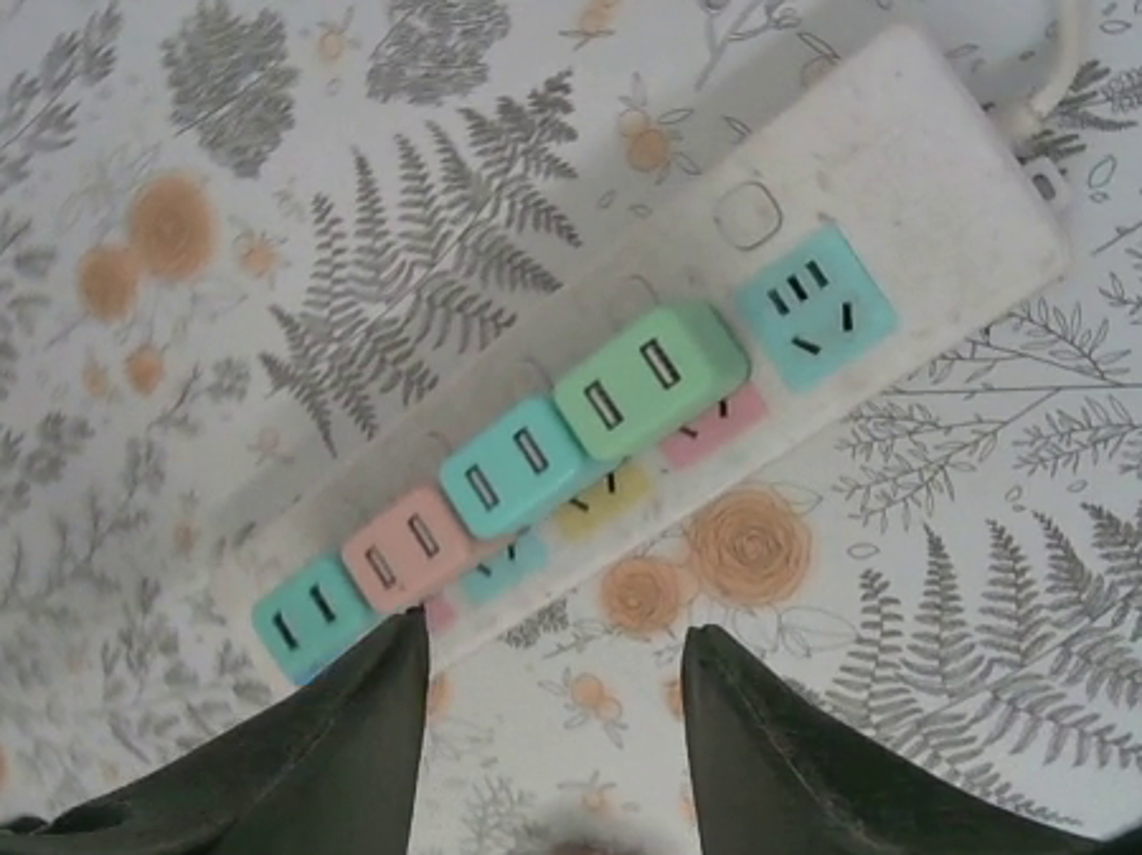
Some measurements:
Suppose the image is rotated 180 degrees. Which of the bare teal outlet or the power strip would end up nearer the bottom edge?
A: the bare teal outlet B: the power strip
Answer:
B
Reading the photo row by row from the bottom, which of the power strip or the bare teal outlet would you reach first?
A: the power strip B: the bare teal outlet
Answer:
B
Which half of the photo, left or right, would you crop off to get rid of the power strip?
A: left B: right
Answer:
B
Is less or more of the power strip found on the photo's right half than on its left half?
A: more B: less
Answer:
A
